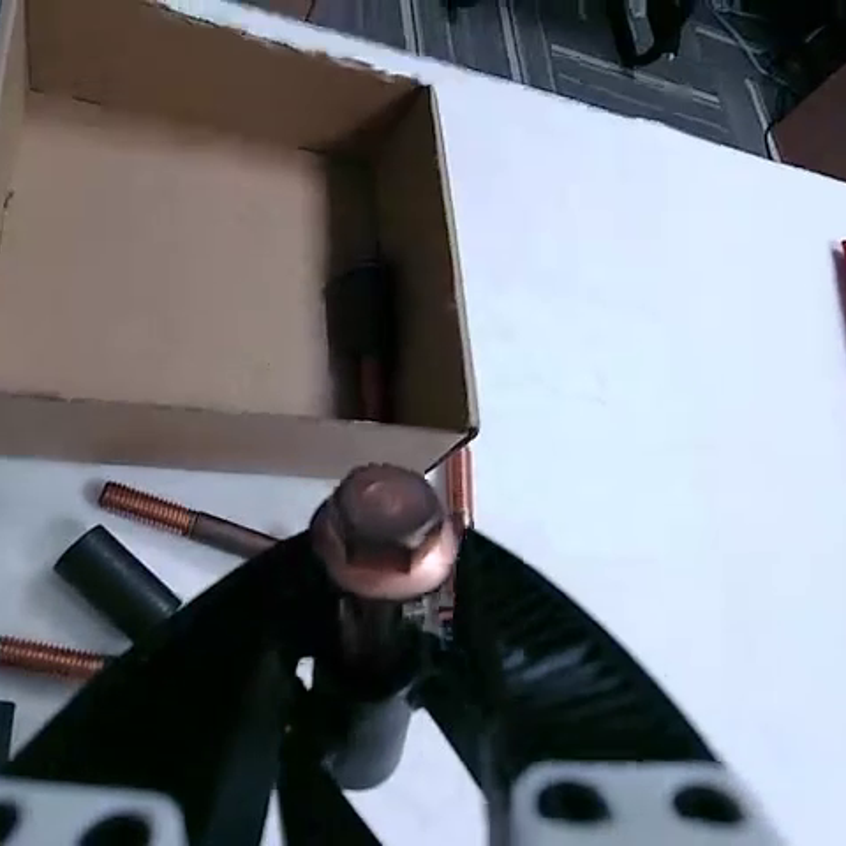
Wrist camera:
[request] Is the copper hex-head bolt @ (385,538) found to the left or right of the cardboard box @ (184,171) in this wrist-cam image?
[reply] right
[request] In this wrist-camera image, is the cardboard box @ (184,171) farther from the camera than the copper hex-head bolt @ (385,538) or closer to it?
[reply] farther
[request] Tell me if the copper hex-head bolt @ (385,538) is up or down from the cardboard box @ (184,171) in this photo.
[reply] down
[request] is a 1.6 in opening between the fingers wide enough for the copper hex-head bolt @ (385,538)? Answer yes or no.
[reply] yes
